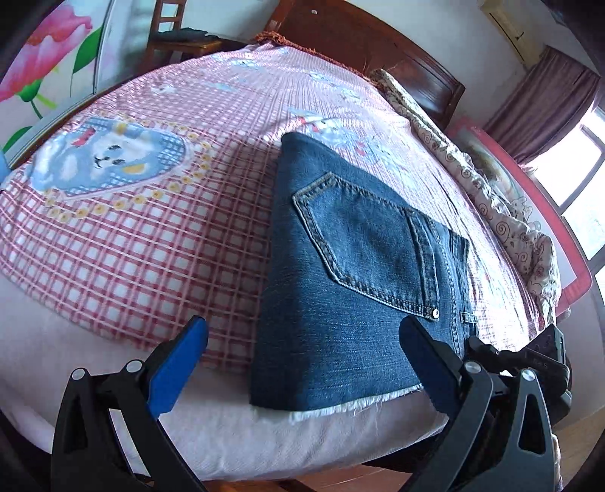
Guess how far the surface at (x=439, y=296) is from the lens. Approx. 6.6 inches
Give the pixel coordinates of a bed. (x=125, y=235)
